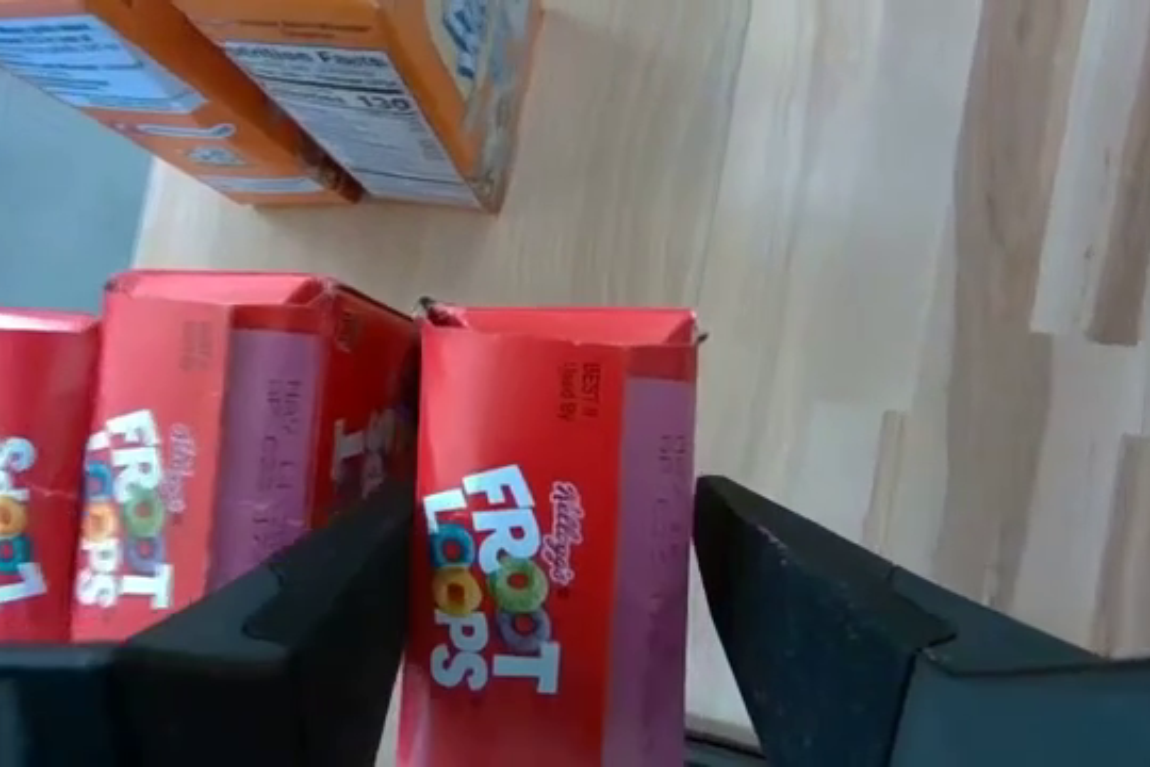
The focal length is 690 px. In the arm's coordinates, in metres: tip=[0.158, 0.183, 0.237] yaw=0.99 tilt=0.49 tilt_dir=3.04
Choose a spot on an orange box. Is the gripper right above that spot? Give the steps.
Orange box: pixel (118, 56)
Spot straight below the gripper: (566, 509)
Error right in the image ≈ -0.086 m
Error up in the image ≈ 0.086 m
Image right, in the arm's axes = (cos(yaw), sin(yaw)) = (cos(0.99), sin(0.99)) = (0.549, 0.836)
Image up, in the arm's axes = (-sin(yaw), cos(yaw)) = (-0.836, 0.549)
Move = error right · image right + error up · image up = -0.086 · (0.549, 0.836) + 0.086 · (-0.836, 0.549) = (-0.119, -0.025) m
Goal = tip + move = (0.158, 0.183) + (-0.119, -0.025) = (0.039, 0.158) m
Distance to move = √((-0.119)² + (-0.025)²) = 0.122 m
Lined up (within 0.02 m)? 0.122 ≥ 0.02, so no
